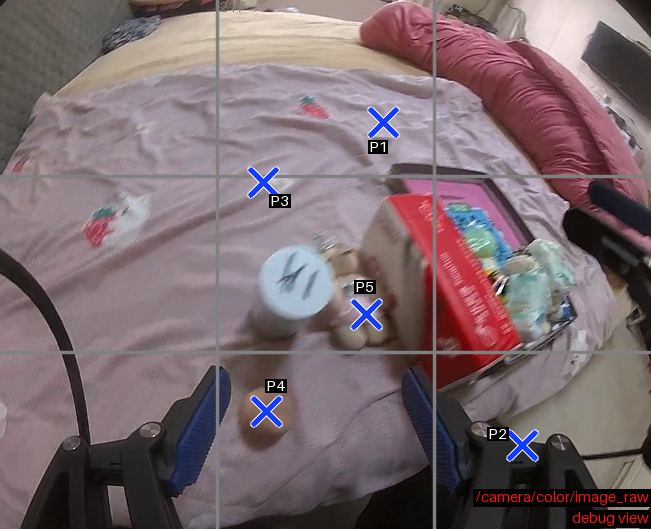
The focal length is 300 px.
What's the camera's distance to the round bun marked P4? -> Maybe 190 mm.
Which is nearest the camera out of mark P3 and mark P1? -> Mark P3.
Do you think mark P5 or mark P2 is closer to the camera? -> It looks like mark P2 is nearer.
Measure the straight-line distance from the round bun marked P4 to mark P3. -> Roughly 280 mm in a straight line.
